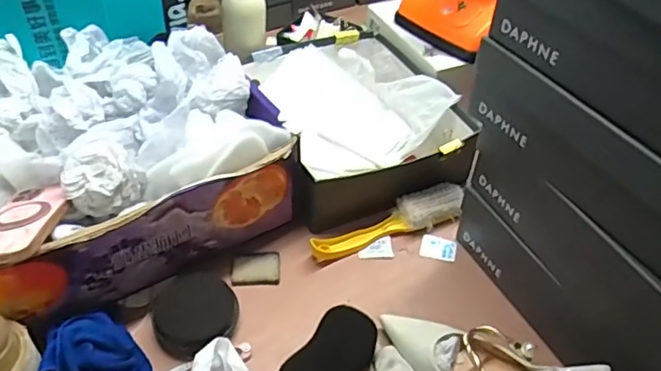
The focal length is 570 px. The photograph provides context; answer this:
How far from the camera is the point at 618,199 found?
1.568 feet

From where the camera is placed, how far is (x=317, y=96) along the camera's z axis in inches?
34.22

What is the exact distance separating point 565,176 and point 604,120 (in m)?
0.072

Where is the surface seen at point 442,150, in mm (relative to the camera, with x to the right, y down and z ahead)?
(146, -46, 742)

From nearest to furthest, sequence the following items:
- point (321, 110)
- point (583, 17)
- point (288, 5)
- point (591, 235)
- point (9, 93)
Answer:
point (583, 17) → point (591, 235) → point (9, 93) → point (321, 110) → point (288, 5)

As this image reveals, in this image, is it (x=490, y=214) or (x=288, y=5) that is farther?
(x=288, y=5)

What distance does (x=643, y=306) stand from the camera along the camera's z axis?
19.79 inches

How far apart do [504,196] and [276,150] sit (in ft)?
0.861

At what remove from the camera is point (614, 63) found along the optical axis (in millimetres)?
454

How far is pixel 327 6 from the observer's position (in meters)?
1.163

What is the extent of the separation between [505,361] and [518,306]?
0.321ft

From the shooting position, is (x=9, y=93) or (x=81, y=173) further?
(x=9, y=93)

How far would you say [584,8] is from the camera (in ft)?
1.511

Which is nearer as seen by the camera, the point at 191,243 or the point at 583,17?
the point at 583,17

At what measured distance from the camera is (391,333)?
0.633 m

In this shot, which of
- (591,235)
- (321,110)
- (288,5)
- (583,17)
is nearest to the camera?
(583,17)

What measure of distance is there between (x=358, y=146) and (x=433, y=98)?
5.07 inches

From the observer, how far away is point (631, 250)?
494 millimetres

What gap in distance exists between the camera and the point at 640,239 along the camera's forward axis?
47.8 cm

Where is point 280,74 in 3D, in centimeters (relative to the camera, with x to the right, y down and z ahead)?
(-7.9, -17.6, 90.0)

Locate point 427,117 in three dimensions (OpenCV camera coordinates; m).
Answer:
(0.139, -0.097, 0.818)

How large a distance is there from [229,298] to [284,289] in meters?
0.073

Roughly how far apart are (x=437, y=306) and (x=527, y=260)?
127 millimetres
